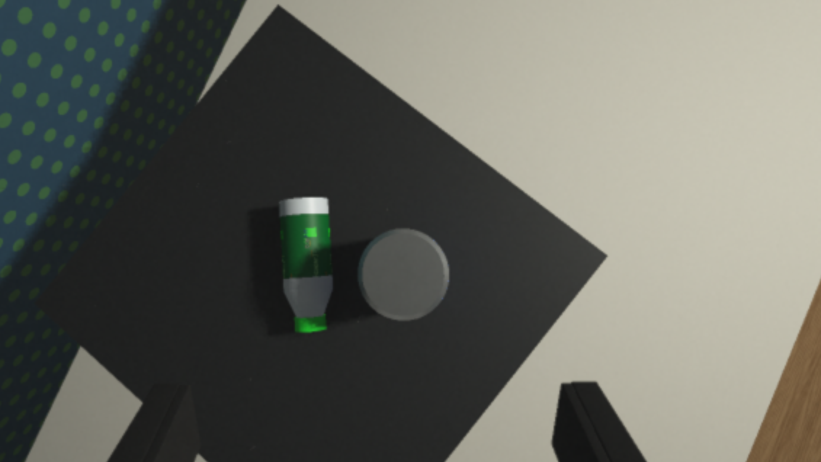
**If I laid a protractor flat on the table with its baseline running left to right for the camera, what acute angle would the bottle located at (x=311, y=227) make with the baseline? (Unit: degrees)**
86°

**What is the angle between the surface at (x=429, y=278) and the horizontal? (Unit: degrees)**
0°

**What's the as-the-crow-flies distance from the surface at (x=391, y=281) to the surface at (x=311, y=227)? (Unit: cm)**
11 cm

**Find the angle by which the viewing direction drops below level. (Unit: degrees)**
87°

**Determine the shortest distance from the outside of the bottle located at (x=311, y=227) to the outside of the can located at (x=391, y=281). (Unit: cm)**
3 cm

